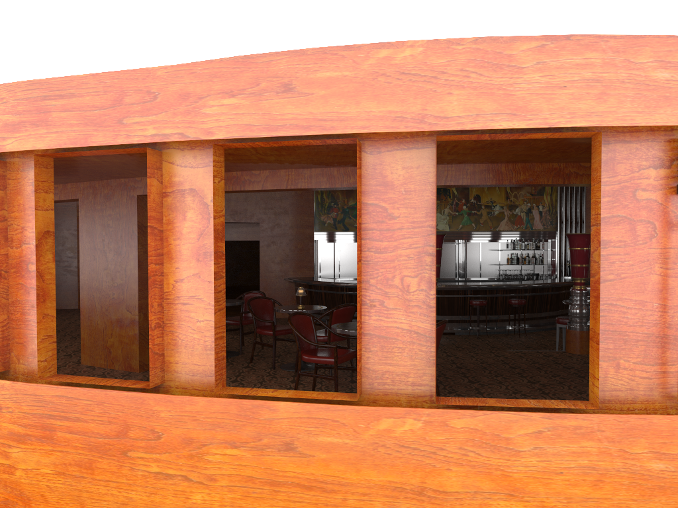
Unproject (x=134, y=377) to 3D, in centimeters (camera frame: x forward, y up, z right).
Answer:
(655, -129, -228)

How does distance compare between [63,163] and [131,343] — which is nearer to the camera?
[63,163]

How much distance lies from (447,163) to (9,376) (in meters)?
4.04

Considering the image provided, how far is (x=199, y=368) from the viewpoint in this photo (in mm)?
3601

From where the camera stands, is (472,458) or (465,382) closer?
(472,458)

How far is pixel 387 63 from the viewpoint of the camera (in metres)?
3.09

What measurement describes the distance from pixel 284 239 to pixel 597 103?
486 inches

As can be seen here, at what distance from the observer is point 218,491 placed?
11.0ft

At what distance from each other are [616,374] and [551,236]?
12591mm

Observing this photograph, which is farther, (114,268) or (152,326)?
(114,268)

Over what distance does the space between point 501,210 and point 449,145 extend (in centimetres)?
1104

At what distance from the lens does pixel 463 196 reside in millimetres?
15142

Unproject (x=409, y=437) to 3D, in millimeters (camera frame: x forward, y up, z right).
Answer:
(3130, -936, 376)

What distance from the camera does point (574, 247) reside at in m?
7.90

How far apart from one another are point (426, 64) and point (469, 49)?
227 millimetres

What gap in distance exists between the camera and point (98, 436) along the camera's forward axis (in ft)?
11.7

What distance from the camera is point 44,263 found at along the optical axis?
3.81 meters

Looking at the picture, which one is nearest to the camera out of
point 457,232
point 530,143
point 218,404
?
point 218,404

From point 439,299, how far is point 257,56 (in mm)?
7428

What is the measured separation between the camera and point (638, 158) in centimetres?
316

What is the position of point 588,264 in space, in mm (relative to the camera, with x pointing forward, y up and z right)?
(7903, -37, 3356)

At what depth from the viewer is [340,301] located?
43.4 feet

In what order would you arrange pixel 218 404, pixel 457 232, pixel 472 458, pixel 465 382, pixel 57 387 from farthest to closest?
1. pixel 457 232
2. pixel 465 382
3. pixel 57 387
4. pixel 218 404
5. pixel 472 458
